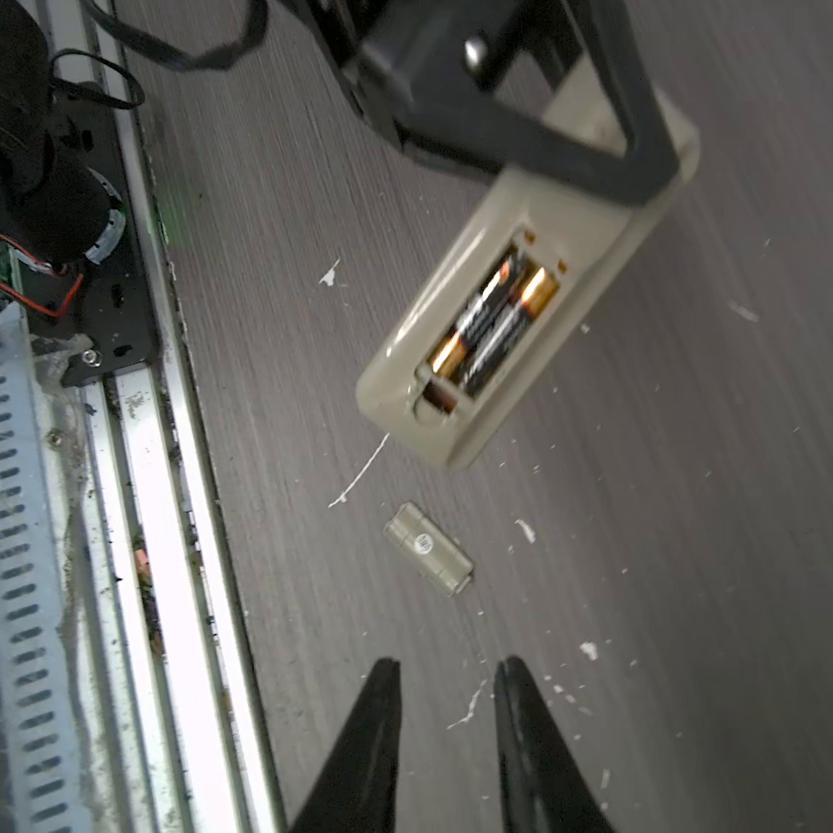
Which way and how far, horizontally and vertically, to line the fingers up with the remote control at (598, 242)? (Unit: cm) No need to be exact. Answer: right: 5 centimetres, then up: 6 centimetres
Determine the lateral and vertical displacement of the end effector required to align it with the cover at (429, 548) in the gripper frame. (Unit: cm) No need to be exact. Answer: left: 1 centimetre, then down: 12 centimetres
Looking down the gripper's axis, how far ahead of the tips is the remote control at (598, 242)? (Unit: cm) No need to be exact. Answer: 9 centimetres
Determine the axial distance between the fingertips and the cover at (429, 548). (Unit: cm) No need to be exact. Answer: 17 centimetres
